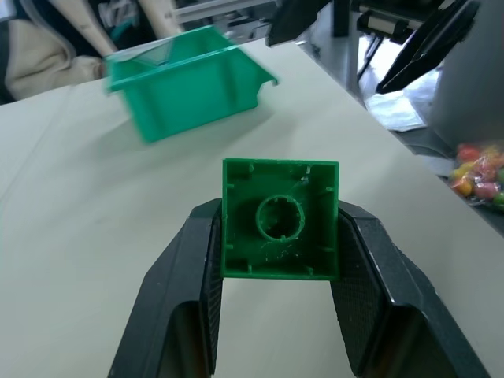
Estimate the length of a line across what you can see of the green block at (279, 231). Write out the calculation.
Real span ≈ 3.0 cm
Opposite edges: (279, 278), (281, 161)
Span in pixels = √((281 − 279)² + (278 − 161)²) = 117 px
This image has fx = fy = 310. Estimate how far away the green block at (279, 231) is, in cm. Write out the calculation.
Distance = focal length × real span / span in pixels = 310 × 3.0 / 117 = 7.9 cm
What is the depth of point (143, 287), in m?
0.061
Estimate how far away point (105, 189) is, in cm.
31.5
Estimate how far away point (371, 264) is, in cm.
6.4
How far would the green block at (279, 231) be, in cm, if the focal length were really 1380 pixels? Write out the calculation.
Distance = focal length × real span / span in pixels = 1380 × 3.0 / 117 = 35.4 cm
